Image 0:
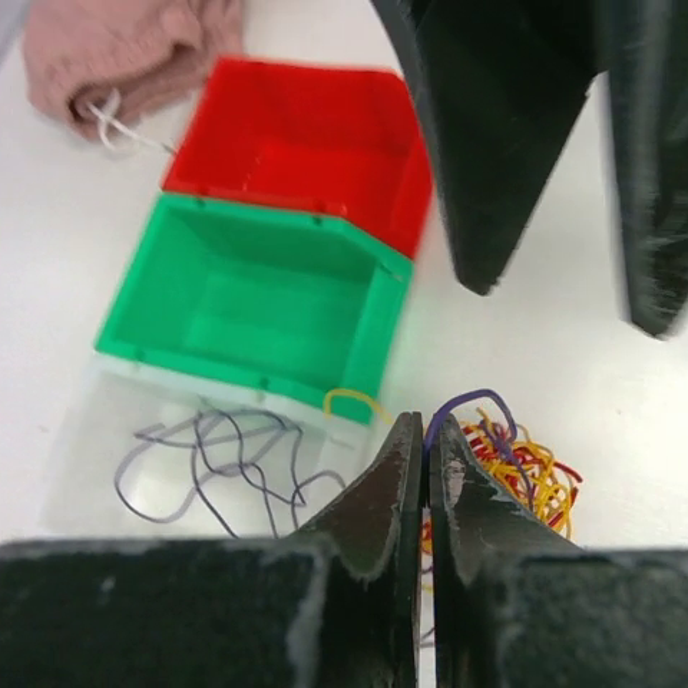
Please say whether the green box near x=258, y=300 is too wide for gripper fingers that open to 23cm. No
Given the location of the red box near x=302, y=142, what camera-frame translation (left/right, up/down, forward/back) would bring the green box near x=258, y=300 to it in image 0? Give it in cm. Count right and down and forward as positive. [2.5, -13.6, 4.0]
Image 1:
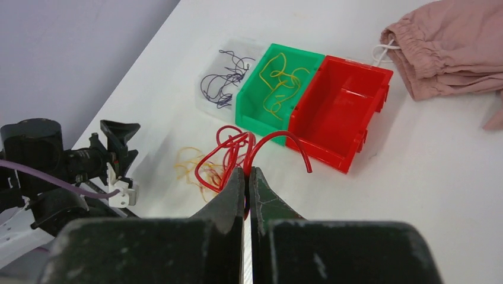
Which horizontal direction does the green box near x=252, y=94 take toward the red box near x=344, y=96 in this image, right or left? right
